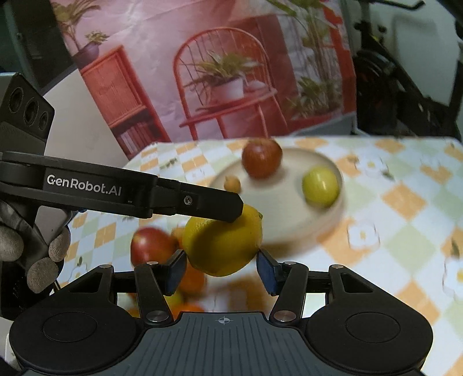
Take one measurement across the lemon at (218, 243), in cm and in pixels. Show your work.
Physical size ≈ 5.1 cm
Edge pixels: (185, 252), (262, 233)
Size in pixels = √((262 − 185)² + (252 − 233)²) = 79 px
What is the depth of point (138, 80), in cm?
71.7
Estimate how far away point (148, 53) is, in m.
0.663
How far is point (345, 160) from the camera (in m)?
0.308
